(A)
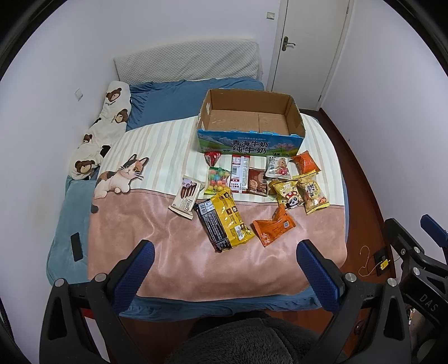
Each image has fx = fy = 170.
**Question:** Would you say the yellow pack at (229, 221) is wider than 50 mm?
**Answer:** yes

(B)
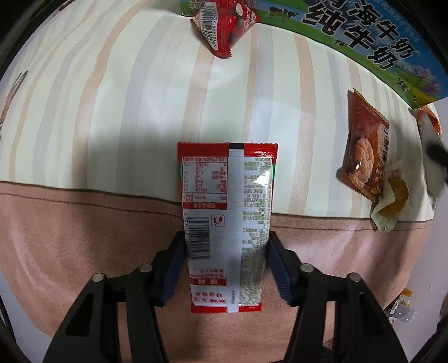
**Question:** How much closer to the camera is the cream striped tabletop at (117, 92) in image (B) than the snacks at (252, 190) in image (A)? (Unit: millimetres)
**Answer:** 419 mm

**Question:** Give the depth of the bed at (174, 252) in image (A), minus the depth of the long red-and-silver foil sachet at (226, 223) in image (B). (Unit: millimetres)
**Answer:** 332 mm

